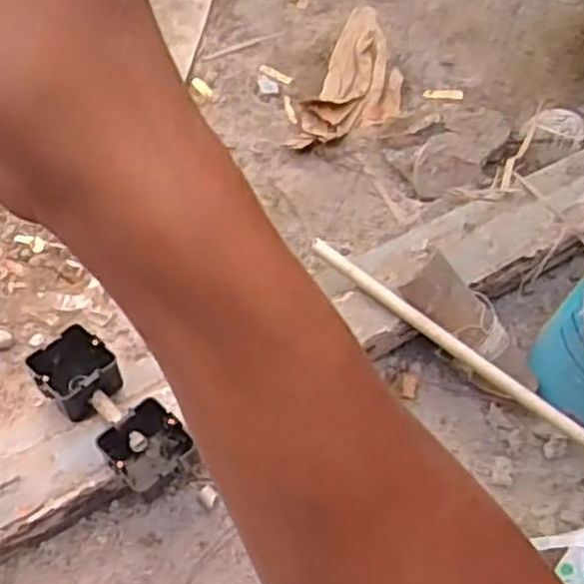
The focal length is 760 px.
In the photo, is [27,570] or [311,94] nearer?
[27,570]

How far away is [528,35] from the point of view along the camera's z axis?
1235 millimetres

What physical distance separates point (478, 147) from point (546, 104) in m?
0.165

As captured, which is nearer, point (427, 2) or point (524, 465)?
point (524, 465)

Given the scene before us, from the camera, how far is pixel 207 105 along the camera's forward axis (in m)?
1.119

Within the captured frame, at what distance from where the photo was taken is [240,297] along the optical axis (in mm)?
171

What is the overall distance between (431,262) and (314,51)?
1.716ft

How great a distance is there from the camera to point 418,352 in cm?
85.9

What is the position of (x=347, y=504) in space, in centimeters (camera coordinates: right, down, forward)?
(1.5, 5.5, 19.3)

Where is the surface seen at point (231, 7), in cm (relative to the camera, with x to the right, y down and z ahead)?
(-9.8, -45.1, 126.6)

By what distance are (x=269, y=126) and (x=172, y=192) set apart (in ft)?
3.131

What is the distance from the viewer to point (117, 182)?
0.157m

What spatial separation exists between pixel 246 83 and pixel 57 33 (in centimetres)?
103.6

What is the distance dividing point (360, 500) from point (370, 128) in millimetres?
947

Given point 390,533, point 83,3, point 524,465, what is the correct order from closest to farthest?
1. point 83,3
2. point 390,533
3. point 524,465

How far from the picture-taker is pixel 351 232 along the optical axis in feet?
3.213

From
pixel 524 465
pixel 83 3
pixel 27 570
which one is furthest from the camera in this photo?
pixel 524 465

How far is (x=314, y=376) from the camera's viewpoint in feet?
0.598

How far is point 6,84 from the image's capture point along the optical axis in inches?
5.62

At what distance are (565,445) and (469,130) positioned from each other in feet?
1.533

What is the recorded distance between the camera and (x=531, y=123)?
107.6cm

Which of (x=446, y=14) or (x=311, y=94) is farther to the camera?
(x=446, y=14)

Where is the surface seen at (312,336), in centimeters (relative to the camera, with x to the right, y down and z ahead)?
(0.5, 1.1, 18.1)
